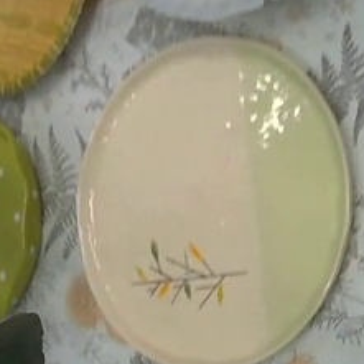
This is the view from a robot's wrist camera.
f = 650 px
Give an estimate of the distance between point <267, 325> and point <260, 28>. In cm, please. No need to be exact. around 18 centimeters
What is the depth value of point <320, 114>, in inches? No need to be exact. around 15 inches
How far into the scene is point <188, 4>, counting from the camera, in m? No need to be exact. around 0.39 meters
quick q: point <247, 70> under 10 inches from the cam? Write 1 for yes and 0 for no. 0
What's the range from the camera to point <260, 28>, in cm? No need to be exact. around 41 centimeters
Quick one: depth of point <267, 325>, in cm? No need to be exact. around 38 centimeters
